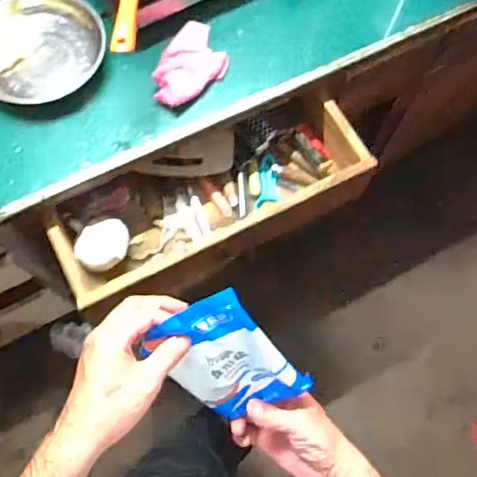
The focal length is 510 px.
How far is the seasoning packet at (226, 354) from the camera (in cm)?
48.2
